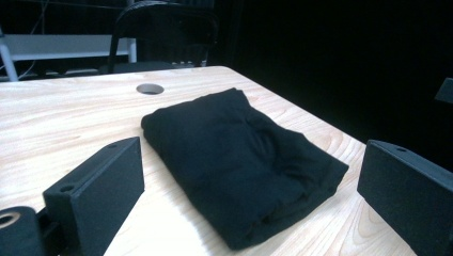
**Would you mind estimating how wide the black cloth is, in mm? No need to be exact. Answer in JSON.**
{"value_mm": 194}

**What distance separates the black cloth from the camera, in mm? No need to be exact. Answer in JSON.**
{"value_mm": 237}

